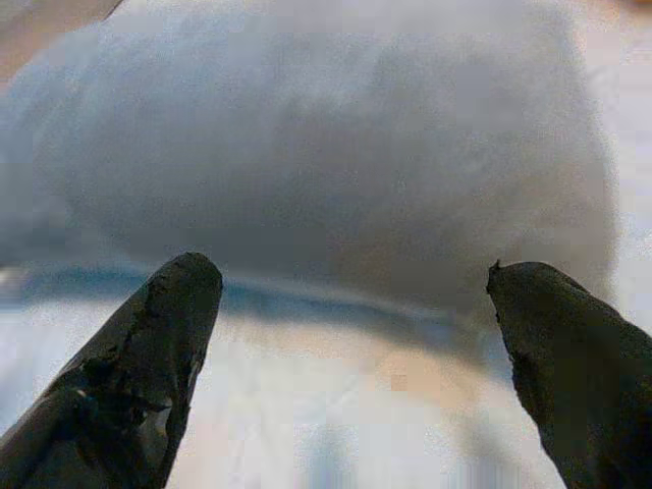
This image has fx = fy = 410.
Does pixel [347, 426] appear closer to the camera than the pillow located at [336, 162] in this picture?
No
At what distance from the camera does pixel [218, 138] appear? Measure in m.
0.179 meters from the camera.
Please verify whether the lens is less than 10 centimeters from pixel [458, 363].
No
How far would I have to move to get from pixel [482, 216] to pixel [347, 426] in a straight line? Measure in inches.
About 5.3 inches.
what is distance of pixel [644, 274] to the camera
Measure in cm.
Close to 24.9 centimeters.
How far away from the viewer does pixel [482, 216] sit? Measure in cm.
Approximately 15.9 centimeters.
